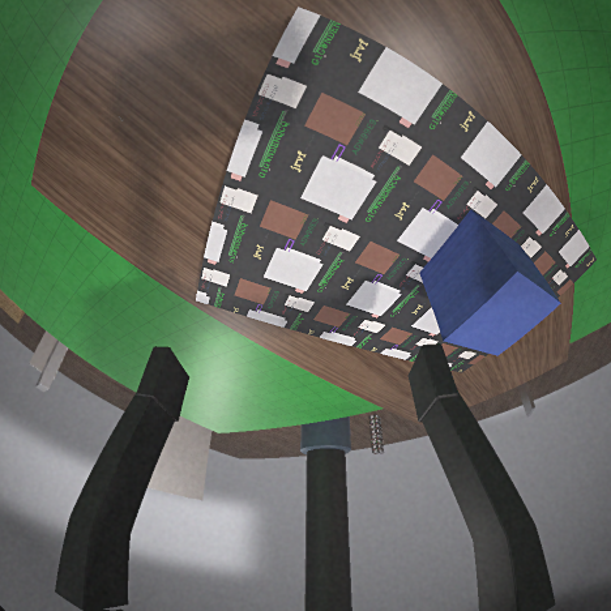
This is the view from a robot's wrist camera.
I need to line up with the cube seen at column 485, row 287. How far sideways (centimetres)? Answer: right: 7.8
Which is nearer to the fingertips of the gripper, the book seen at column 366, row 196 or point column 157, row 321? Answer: book seen at column 366, row 196
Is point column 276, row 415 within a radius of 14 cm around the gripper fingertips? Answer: no
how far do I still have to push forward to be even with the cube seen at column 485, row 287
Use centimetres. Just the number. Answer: 1.1
